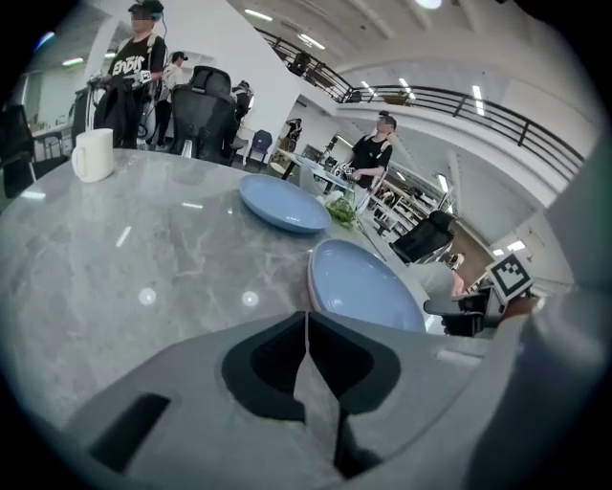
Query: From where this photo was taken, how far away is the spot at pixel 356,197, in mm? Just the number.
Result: 1552
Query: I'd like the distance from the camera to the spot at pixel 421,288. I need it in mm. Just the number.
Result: 434
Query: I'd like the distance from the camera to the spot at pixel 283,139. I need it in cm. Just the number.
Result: 421.5
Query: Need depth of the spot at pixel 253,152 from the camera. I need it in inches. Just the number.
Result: 113.8
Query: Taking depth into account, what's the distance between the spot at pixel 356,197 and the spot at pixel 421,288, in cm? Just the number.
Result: 130.9
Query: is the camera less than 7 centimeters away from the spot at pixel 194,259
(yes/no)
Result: no
